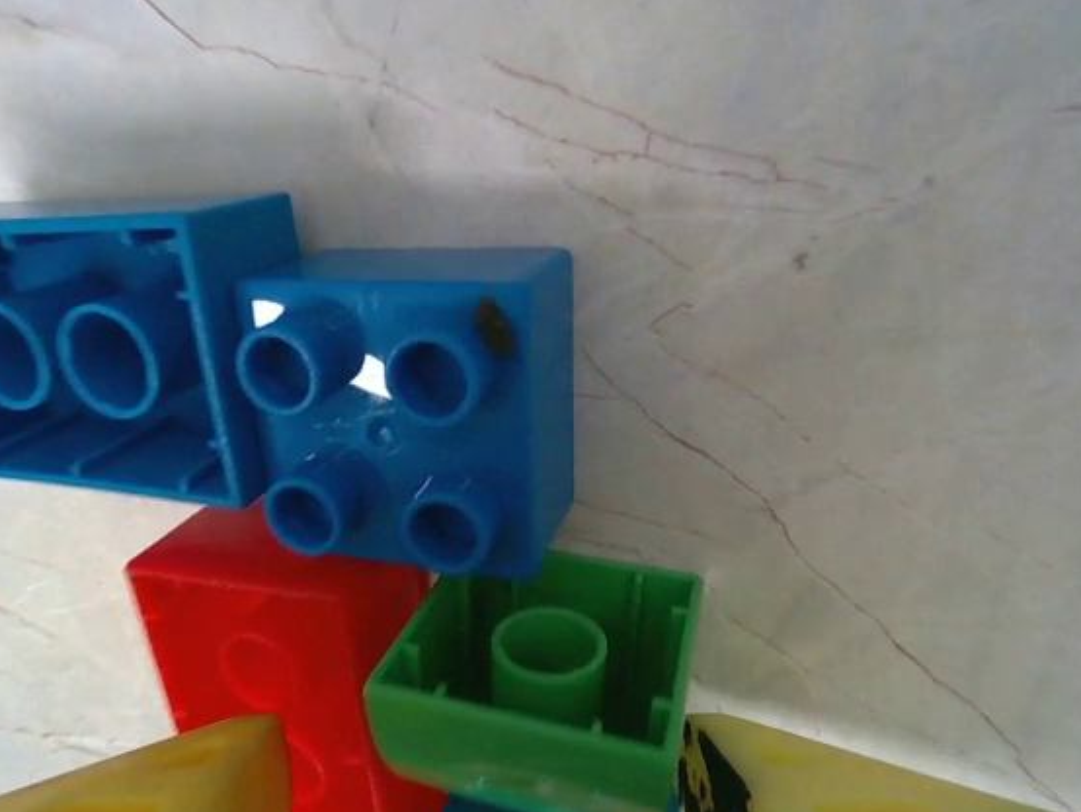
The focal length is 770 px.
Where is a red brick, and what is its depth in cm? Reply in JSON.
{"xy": [278, 676], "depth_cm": 9.7}
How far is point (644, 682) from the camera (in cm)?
10.0
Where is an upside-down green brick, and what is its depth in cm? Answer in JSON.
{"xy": [539, 676], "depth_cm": 8.4}
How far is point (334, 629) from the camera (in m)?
0.090
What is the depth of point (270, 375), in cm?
7.8
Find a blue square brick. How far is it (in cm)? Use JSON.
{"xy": [402, 414], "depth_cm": 7.7}
